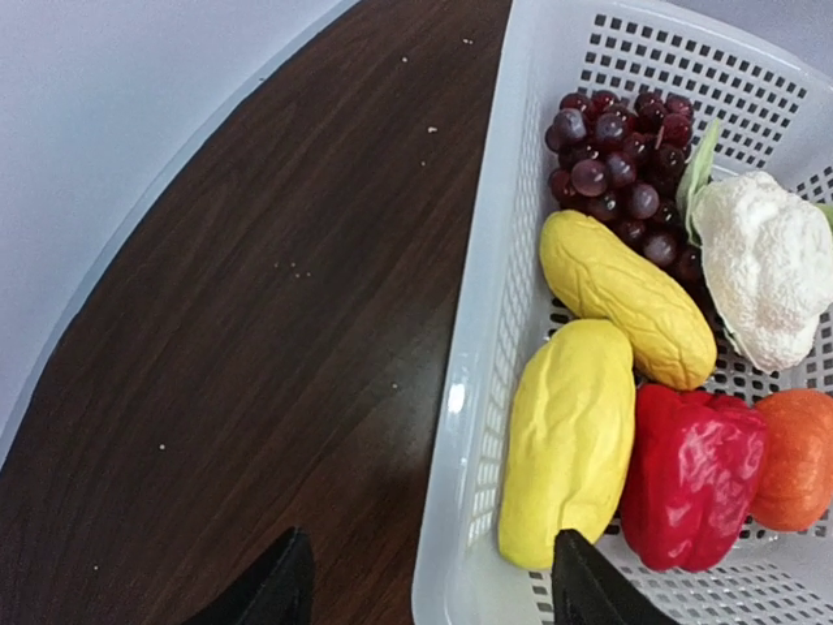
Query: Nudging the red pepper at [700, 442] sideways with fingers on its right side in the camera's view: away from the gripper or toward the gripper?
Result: toward the gripper
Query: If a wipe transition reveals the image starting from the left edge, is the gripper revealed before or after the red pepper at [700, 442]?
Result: before
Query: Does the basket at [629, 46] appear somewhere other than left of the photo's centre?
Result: yes
